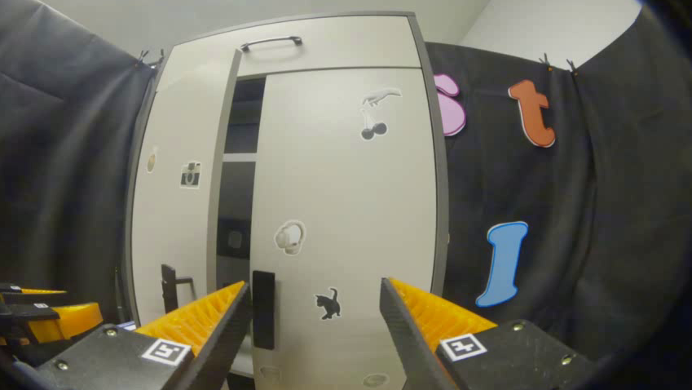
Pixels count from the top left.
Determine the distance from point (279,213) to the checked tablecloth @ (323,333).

I don't see the checked tablecloth anywhere in the frame.

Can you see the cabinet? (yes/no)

Yes

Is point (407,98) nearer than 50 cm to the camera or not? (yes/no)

Yes

